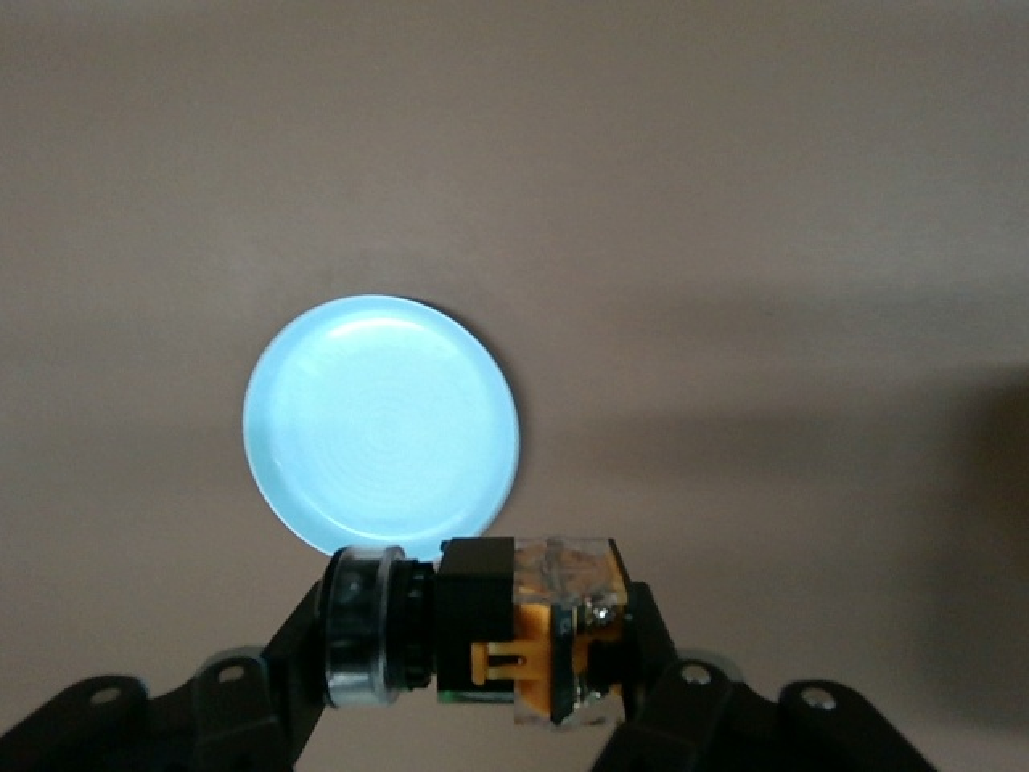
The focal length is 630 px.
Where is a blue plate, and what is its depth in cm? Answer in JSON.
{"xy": [380, 417], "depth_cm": 42.2}
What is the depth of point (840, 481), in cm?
41.1
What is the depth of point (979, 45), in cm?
36.5
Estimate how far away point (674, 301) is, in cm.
40.2
